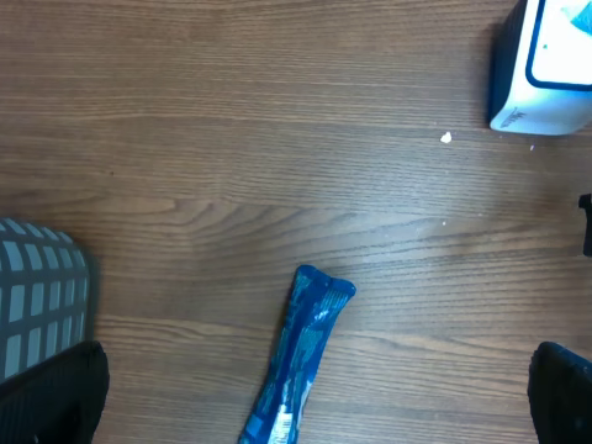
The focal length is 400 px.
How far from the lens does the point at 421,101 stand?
414 millimetres

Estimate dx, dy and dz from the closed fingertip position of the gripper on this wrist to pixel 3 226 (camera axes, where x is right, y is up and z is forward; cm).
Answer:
(-20.6, 3.1, 18.9)

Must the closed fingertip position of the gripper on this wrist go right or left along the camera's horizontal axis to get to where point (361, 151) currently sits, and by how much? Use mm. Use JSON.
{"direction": "right", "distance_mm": 66}

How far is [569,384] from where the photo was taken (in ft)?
0.232

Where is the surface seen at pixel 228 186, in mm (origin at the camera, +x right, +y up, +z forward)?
(-69, 37, 421)

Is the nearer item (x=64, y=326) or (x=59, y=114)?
(x=64, y=326)

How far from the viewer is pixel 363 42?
42.2 centimetres

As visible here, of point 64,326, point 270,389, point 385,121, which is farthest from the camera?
point 385,121

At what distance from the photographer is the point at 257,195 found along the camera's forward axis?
0.418 m

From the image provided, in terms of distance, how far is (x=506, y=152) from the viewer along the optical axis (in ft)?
1.328

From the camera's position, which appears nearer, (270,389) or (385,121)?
(270,389)

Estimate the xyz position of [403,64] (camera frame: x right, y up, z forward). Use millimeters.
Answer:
(114, 166, 418)

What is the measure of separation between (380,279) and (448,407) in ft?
0.475

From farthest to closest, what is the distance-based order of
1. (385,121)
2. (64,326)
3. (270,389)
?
(385,121)
(270,389)
(64,326)

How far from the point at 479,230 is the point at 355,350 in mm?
176

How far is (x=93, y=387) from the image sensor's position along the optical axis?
0.086m

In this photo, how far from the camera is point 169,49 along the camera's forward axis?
0.435 meters

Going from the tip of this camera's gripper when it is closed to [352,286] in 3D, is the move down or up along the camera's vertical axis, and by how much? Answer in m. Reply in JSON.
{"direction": "down", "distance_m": 0.028}

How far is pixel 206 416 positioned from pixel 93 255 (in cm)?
20.2

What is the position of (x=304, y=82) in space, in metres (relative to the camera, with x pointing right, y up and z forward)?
(0.009, 0.148, 0.423)

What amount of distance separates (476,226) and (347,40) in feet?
0.781

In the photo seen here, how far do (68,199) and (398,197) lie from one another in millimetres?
347

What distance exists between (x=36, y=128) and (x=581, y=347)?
2.007ft

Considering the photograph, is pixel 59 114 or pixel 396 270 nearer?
pixel 396 270

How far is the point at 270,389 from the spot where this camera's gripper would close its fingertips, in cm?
31.2

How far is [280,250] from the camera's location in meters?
0.413

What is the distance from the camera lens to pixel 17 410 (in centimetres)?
6.7
